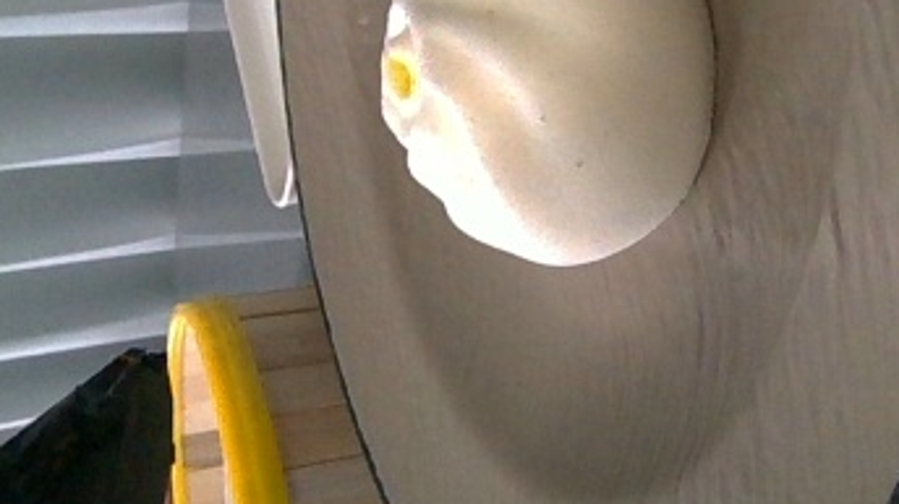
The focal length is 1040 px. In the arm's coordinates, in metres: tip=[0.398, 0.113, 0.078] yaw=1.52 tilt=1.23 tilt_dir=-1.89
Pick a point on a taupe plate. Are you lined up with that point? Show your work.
Taupe plate: pixel (672, 481)
Spot straight below the gripper: (770, 346)
Gap right in the picture ≈ -0.019 m
Gap up in the picture ≈ -0.028 m
Picture right, in the arm's axes = (cos(yaw), sin(yaw)) = (cos(1.52), sin(1.52)) = (0.051, 0.999)
Picture up, in the arm's axes = (-sin(yaw), cos(yaw)) = (-0.999, 0.051)
Move = gap right · picture right + gap up · picture up = -0.019 · (0.051, 0.999) + (-0.028) · (-0.999, 0.051) = (0.027, -0.020) m
Goal = tip + move = (0.398, 0.113) + (0.027, -0.020) = (0.425, 0.093) m
Length of the move = √(0.027² + (-0.020)²) = 0.034 m
Lined up (within 0.02 m)? 0.034 ≥ 0.02, so no
